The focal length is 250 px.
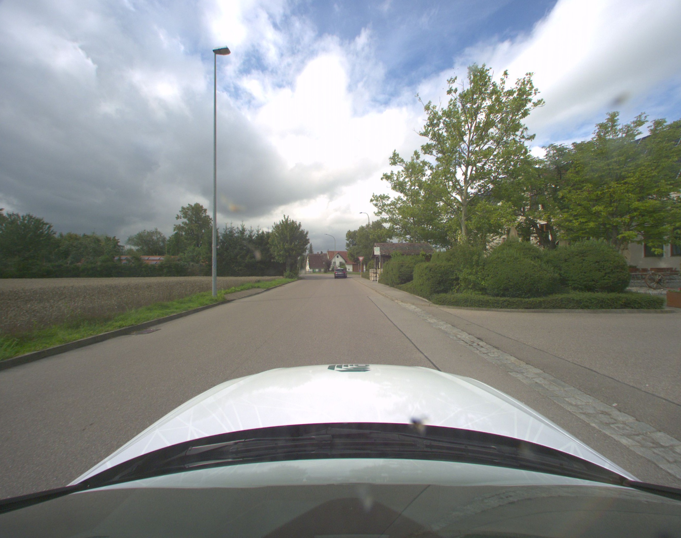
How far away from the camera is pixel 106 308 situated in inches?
321

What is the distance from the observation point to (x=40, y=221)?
1551 inches

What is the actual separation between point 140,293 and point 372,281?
20161mm

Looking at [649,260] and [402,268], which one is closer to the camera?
[402,268]

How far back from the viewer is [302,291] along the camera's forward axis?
17710mm

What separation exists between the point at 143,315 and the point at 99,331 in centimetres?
177

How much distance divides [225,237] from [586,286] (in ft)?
140

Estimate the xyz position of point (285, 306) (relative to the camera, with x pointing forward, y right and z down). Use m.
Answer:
(10.62, -2.50, 1.62)

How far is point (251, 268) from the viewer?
40.9 metres

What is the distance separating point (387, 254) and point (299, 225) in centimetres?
2158

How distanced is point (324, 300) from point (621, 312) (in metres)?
10.6

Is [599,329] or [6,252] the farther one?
[6,252]

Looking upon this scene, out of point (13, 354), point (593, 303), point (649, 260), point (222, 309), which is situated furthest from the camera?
point (649, 260)

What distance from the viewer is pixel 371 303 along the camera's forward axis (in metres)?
11.1

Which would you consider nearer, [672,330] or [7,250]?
[672,330]

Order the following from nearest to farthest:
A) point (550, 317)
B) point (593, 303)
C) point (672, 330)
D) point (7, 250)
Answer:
point (672, 330), point (550, 317), point (593, 303), point (7, 250)

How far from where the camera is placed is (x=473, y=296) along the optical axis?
9.00 metres

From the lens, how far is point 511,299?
8.43 m

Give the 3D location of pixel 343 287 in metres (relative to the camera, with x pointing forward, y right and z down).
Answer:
(20.86, -0.12, 1.61)

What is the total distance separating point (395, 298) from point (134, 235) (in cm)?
8341

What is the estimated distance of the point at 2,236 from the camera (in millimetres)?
36183

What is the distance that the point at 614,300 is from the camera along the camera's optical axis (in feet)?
26.1

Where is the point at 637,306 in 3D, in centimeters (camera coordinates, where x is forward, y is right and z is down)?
(792, 910, 120)
